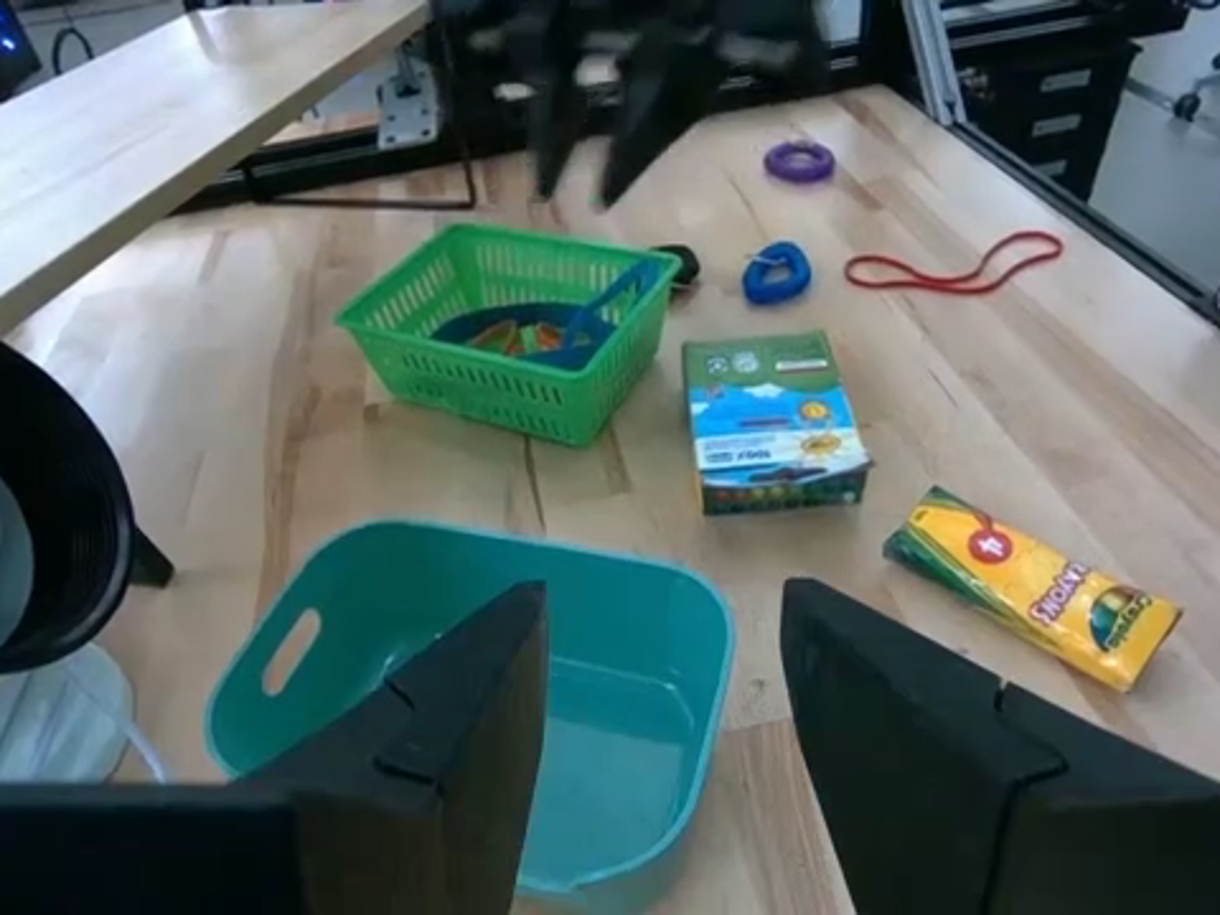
- Give me the width of the yellow crayon packet located at (1071, 608), please. Give it in centimetres. Round it. Reply in plain English.
- Around 3 centimeters across.
- Find the distance between the yellow crayon packet located at (1071, 608) and the camera. Give it in centimetres. Round it. Reply in plain English.
- 29 centimeters, roughly.
